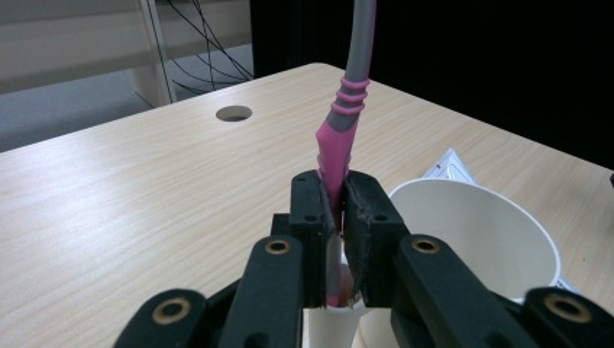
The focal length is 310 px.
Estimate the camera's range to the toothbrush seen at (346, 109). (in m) From the viewpoint of this photo, the toothbrush seen at (346, 109) is 0.088 m away.
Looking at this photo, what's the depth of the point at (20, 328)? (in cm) The depth of the point at (20, 328) is 19.1 cm.
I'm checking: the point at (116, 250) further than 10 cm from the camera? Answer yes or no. yes
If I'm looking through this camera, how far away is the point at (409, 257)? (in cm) Along the camera's viewing axis, the point at (409, 257) is 6.5 cm out.
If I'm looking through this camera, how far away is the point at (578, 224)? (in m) From the lens, the point at (578, 224) is about 0.295 m away.
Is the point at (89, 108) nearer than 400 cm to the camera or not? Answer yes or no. yes
